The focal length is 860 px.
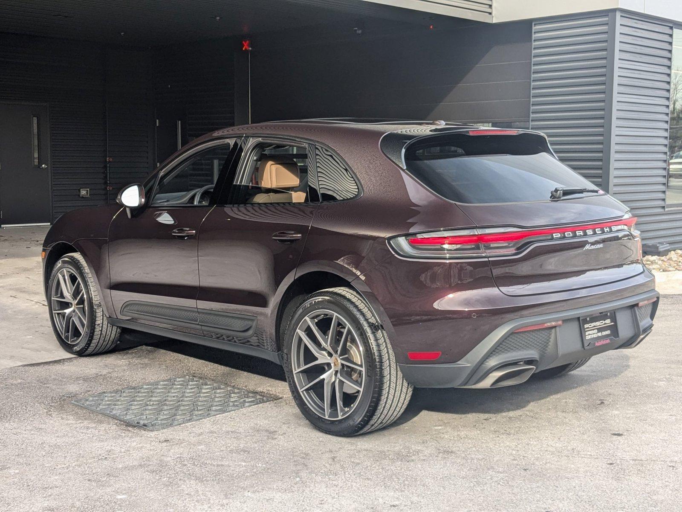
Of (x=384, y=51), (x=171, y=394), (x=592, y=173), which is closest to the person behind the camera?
(x=171, y=394)

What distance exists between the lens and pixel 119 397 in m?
5.32

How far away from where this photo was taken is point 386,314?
14.0 ft

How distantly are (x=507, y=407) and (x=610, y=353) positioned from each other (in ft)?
5.73

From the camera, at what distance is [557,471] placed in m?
3.99

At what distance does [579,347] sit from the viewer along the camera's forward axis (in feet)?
14.6

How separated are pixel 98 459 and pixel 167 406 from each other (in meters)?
0.94

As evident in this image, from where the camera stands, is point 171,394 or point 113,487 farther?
point 171,394

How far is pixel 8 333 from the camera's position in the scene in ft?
23.7

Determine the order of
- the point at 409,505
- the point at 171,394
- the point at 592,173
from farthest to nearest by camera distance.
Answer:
the point at 592,173
the point at 171,394
the point at 409,505

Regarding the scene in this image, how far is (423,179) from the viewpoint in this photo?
4410mm

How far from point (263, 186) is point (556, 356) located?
2.03 m

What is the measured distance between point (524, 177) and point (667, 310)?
14.3 ft

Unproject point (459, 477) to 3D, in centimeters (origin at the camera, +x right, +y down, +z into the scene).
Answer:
(54, 101, 393)

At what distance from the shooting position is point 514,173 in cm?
468

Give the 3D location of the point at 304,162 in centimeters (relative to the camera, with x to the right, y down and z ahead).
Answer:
(-22, -55, 506)

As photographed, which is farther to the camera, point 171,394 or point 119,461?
point 171,394

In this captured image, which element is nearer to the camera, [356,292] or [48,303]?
[356,292]

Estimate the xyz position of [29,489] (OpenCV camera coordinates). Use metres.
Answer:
(-1.37, 1.03, 3.78)

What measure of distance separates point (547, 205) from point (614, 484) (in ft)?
4.74

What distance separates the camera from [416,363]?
424 centimetres

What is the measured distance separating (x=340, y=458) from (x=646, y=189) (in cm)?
946

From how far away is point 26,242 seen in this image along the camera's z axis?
1405 cm
